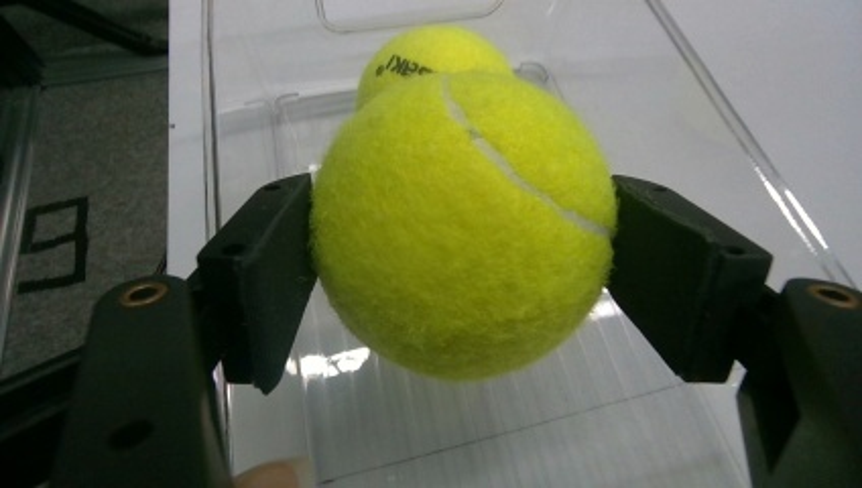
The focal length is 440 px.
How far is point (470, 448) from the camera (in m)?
0.16
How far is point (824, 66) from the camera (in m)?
0.27
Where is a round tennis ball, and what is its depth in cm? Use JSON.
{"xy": [436, 47], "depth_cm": 15.5}
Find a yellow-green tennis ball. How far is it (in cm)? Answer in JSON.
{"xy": [464, 210], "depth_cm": 8.1}
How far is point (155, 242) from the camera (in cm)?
91.3
